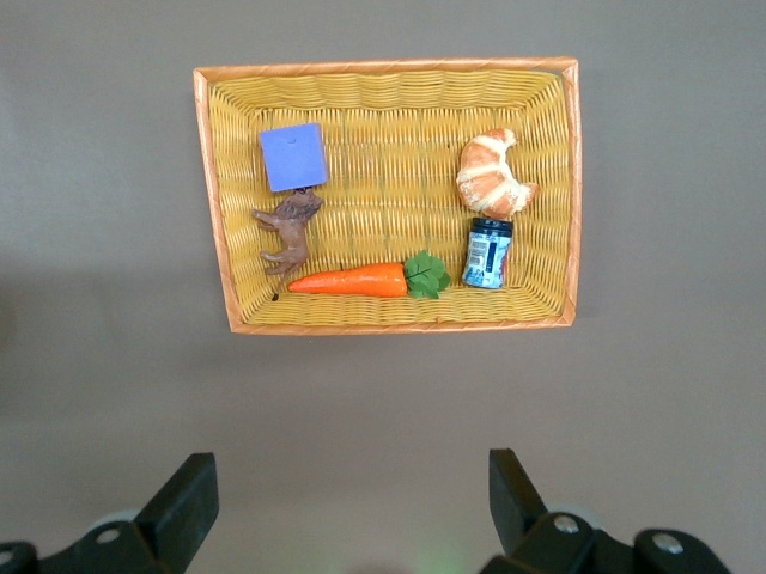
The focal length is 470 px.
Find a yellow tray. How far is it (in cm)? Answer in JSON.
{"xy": [397, 120], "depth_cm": 53.2}
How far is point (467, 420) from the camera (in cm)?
61.0
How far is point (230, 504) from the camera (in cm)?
63.5
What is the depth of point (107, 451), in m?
0.620
